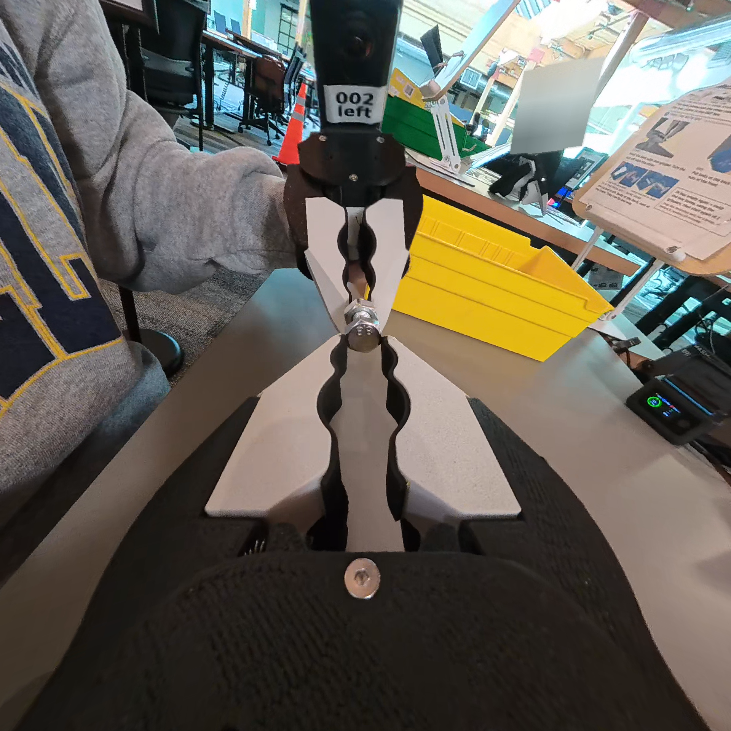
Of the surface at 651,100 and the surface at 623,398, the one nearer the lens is the surface at 623,398.
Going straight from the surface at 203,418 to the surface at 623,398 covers 525 millimetres.
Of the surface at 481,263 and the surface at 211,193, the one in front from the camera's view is the surface at 211,193.
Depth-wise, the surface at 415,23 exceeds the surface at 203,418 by 4718 millimetres.
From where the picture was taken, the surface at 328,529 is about 179 millimetres away.
